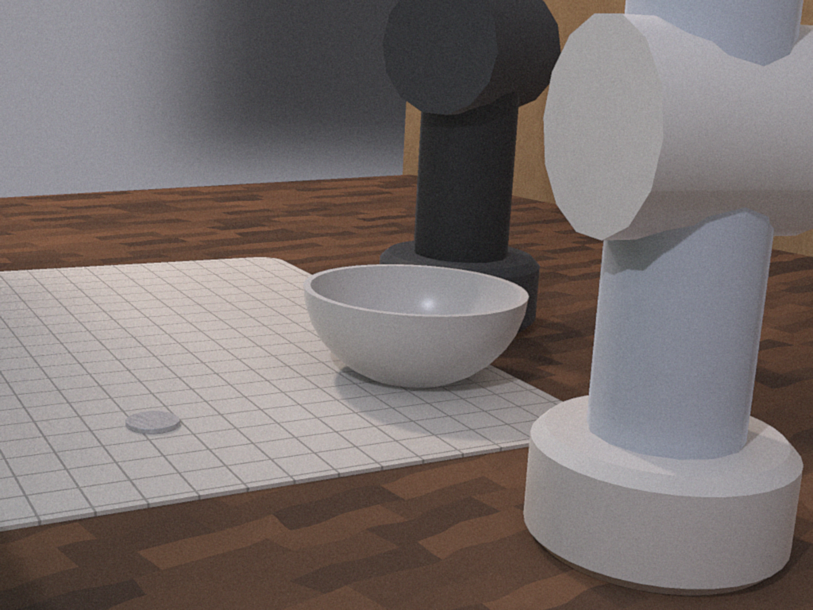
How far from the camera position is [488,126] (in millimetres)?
553

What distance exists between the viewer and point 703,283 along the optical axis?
0.31 metres

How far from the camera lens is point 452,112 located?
21.27 inches

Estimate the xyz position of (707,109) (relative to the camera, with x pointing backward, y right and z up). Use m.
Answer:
(-0.290, 0.076, 0.049)

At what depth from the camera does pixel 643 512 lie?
0.31m

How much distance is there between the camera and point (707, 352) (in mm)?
317

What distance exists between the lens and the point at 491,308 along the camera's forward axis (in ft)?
1.71

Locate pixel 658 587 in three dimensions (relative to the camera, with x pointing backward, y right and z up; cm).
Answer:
(-31.6, 6.9, -7.7)

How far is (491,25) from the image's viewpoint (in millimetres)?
522

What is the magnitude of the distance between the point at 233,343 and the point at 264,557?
216 millimetres

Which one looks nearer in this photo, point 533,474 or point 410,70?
point 533,474

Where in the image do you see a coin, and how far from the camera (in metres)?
(152,422), 0.421 metres

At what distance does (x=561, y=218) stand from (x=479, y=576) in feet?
2.13

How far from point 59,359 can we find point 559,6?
635 millimetres

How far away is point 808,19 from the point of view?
2.685 ft

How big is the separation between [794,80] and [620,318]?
0.256 ft

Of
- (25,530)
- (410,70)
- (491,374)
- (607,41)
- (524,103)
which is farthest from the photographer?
(524,103)

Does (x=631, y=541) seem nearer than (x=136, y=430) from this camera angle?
Yes
